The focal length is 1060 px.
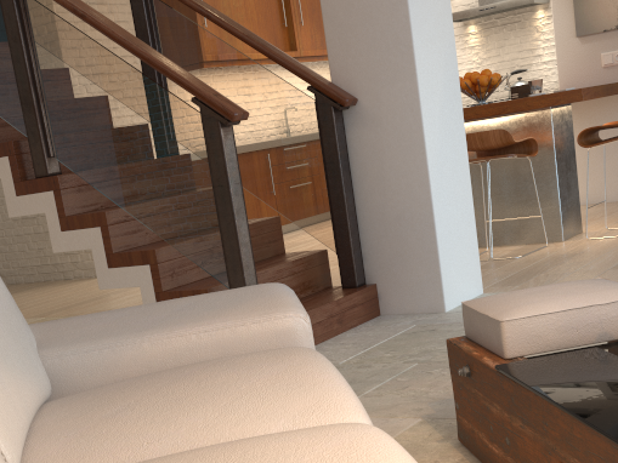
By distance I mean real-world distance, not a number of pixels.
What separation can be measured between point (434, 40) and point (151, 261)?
1.68 metres

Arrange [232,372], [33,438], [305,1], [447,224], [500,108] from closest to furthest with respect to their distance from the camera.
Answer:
[33,438] → [232,372] → [447,224] → [500,108] → [305,1]

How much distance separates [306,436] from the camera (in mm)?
1720

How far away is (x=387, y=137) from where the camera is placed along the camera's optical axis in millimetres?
5074

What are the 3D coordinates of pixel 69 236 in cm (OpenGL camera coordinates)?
(-110, -2, -488)

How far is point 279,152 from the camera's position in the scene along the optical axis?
17.5 ft

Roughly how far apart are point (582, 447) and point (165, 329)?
1.12 metres

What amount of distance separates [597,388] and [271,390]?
67cm

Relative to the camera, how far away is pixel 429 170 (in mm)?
4994

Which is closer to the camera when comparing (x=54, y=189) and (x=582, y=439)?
(x=582, y=439)

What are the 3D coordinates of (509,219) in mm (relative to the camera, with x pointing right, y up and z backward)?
(1261, 58, -6881)

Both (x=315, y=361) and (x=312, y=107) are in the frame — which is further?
(x=312, y=107)

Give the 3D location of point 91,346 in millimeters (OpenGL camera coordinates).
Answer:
(-551, -289, -2649)

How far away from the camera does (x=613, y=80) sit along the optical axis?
869 cm

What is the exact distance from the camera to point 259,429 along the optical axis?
76.1 inches

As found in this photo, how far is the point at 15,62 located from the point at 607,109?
5.33 m

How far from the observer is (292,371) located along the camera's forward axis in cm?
221

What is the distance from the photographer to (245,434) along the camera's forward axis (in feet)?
6.31

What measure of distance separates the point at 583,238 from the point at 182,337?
4728 mm

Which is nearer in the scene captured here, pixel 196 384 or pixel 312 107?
pixel 196 384

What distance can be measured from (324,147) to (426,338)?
115cm

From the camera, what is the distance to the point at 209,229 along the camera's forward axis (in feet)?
14.8

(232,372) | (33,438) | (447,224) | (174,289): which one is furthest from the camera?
(447,224)
